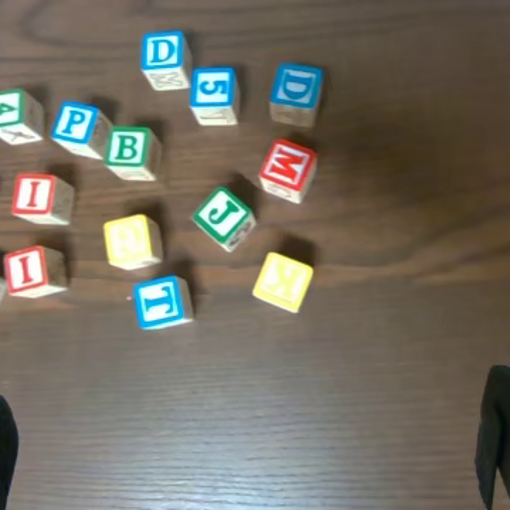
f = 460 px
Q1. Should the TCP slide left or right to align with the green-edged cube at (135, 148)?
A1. left

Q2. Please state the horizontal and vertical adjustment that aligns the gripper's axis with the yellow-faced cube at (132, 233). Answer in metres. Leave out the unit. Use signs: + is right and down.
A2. [-0.071, 0.047]

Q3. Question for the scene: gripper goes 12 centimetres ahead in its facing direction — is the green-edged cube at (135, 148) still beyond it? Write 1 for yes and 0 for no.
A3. 1

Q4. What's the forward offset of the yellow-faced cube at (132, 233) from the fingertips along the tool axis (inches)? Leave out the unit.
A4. 8.6

